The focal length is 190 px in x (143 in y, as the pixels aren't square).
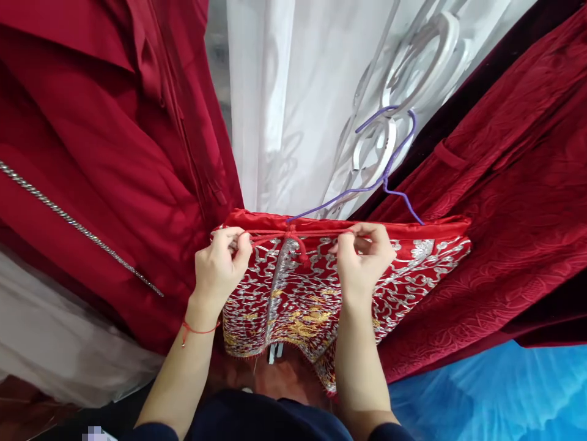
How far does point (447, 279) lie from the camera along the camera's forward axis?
0.366 metres

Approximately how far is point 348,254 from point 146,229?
0.335 metres

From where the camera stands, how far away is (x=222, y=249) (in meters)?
0.217

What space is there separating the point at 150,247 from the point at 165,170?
0.212m

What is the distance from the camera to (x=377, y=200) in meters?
0.547

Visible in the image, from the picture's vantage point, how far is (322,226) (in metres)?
0.254

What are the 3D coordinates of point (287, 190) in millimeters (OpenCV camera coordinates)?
(-21, -140, 688)

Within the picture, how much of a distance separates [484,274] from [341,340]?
0.259 metres

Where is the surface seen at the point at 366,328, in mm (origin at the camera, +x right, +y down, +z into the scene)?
(91, 179, 246)

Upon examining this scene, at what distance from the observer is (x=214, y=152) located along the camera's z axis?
0.362m

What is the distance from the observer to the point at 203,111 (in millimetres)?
313

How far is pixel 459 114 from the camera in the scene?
38.2 centimetres

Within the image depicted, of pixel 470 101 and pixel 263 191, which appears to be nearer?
pixel 470 101

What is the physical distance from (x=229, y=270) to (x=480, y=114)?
0.504 m

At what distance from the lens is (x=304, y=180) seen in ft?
2.164

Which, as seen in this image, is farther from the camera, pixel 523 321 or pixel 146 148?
pixel 523 321

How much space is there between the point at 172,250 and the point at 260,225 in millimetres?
264

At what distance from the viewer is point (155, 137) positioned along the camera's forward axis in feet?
0.922

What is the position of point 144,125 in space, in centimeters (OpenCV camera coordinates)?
(-21.6, -18.2, 26.8)

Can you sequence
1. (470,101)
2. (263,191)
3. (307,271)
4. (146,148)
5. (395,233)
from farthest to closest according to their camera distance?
(263,191) → (470,101) → (307,271) → (395,233) → (146,148)

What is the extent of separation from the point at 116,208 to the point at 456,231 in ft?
1.646

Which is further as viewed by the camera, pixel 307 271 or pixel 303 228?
pixel 307 271

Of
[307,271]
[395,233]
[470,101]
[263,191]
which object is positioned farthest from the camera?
[263,191]
